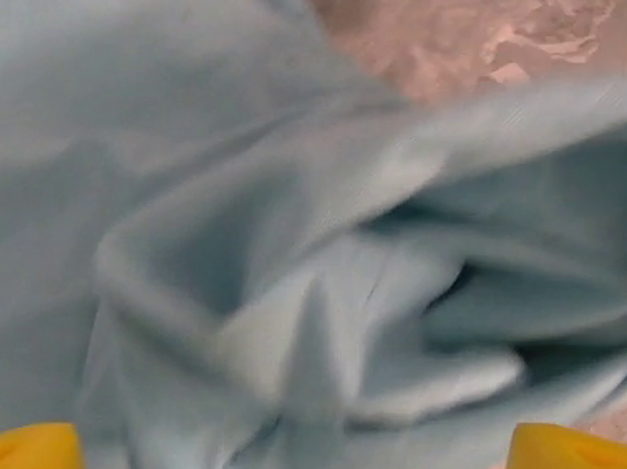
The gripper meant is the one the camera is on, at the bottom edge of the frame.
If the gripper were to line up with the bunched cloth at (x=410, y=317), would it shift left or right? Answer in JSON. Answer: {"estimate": "right"}
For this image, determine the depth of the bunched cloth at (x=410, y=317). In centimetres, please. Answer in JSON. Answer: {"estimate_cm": 13.8}
